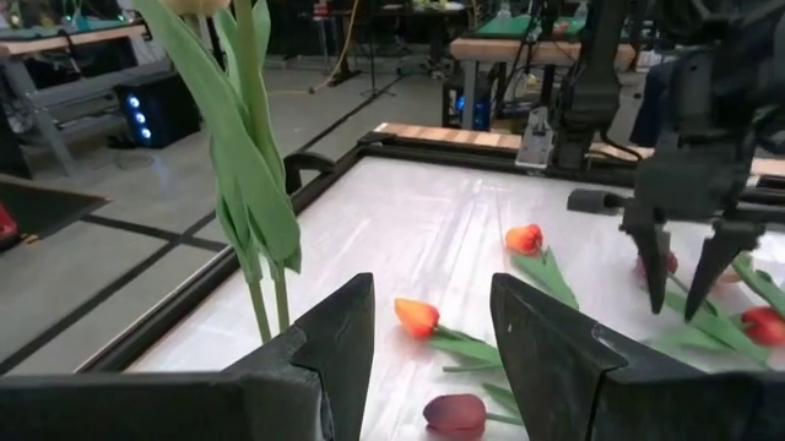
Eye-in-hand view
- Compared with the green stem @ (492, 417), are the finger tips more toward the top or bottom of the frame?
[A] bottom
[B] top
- B
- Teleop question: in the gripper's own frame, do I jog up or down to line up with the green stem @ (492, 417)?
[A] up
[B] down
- B
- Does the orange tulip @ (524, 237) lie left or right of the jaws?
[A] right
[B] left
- A
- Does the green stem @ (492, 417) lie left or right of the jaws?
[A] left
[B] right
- B
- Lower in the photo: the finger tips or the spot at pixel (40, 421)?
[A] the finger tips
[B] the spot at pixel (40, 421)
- B
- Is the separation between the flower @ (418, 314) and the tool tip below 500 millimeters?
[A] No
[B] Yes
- B
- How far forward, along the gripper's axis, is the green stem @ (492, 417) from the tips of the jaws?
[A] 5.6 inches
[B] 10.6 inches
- A
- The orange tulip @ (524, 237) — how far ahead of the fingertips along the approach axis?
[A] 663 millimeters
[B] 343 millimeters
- B
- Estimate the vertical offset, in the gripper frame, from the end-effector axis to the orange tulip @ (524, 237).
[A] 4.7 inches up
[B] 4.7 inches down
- B
